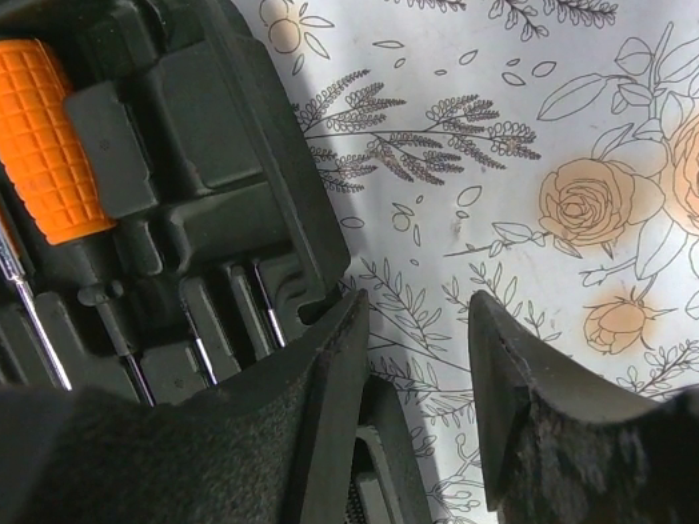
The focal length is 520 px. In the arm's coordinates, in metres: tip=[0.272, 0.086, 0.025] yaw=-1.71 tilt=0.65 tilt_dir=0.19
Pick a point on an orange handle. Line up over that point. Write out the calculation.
Orange handle: at (31, 131)
Going straight down, the gripper lands at: (433, 278)
Error right in the image ≈ -0.116 m
Error up in the image ≈ 0.048 m
Image right, in the arm's axes = (cos(yaw), sin(yaw)) = (cos(-1.71), sin(-1.71)) = (-0.139, -0.990)
Image up, in the arm's axes = (-sin(yaw), cos(yaw)) = (0.990, -0.139)
Move = error right × image right + error up × image up = -0.116 × (-0.139, -0.990) + 0.048 × (0.990, -0.139) = (0.064, 0.108) m
New position = tip + move = (0.272, 0.086) + (0.064, 0.108) = (0.336, 0.194) m
Distance to move = √(0.064² + 0.108²) = 0.126 m
Lined up already (within 0.02 m)? 0.126 ≥ 0.02, so no
